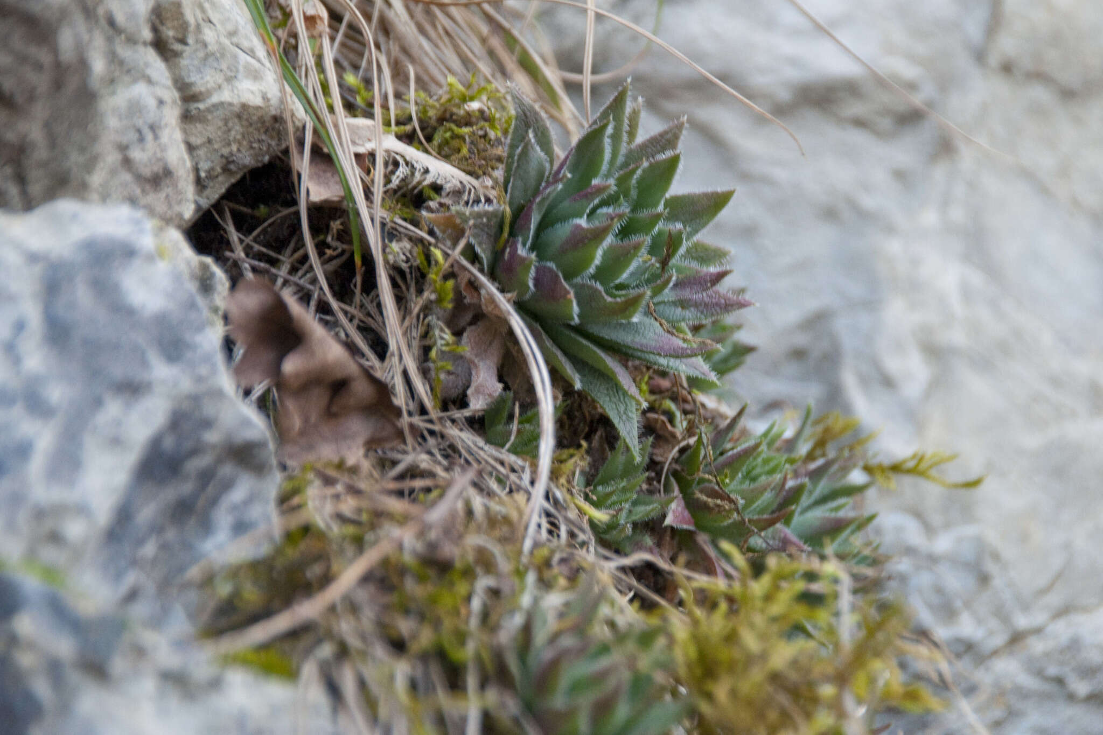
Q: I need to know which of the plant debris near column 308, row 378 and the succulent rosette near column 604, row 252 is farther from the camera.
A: The succulent rosette.
